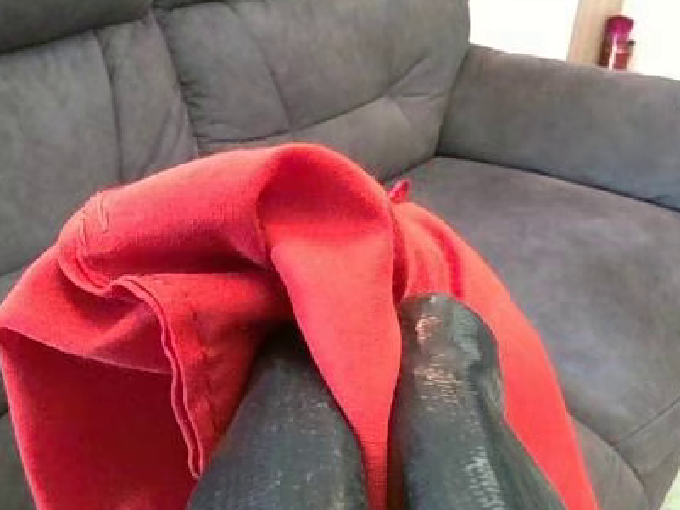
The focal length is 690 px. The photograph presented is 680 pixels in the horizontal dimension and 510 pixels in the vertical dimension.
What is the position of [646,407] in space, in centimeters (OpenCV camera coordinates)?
(31.8, 15.9, 72.2)

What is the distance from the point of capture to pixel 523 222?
92.0 centimetres

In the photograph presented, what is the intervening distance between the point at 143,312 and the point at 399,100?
3.424ft

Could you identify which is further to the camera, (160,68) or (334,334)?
(160,68)

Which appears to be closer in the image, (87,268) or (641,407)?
(87,268)

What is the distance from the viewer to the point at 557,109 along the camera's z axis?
1.114 m

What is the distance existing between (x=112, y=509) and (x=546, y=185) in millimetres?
1003

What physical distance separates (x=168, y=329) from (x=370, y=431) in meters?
0.024

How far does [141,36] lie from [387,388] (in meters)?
0.803

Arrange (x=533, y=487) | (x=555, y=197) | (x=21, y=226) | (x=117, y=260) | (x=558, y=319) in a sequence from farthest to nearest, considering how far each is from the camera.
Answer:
(x=555, y=197) > (x=558, y=319) > (x=21, y=226) > (x=117, y=260) > (x=533, y=487)

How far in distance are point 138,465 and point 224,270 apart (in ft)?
0.134

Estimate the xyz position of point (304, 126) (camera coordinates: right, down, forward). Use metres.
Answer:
(-0.050, -0.174, 0.939)

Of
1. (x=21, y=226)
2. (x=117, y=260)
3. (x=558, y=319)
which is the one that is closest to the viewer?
(x=117, y=260)

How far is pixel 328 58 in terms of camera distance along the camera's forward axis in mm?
965

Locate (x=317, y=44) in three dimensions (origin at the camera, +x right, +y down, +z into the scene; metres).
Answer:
(-0.032, -0.286, 0.950)

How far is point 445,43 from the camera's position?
3.838 ft

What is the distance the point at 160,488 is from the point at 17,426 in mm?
23

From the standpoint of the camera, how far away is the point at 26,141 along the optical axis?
653mm

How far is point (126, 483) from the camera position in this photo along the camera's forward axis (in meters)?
0.101

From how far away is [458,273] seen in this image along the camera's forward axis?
0.119 m

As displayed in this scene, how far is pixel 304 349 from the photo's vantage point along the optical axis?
0.073m

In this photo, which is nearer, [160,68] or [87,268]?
[87,268]

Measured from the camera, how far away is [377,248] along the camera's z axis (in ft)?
0.249
